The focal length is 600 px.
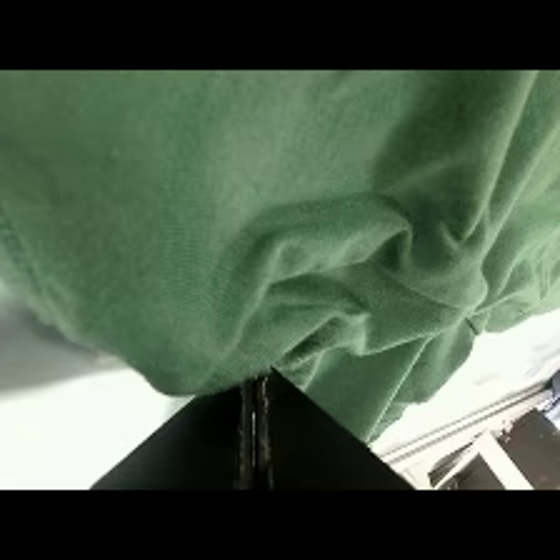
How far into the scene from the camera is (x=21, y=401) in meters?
0.12

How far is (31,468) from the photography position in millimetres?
145

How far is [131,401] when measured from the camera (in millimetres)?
146

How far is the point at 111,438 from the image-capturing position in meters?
0.15

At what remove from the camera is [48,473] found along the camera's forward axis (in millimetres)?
150

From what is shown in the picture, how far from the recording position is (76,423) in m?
0.14

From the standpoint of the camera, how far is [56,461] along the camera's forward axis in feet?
0.49

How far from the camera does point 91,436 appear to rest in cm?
14.8
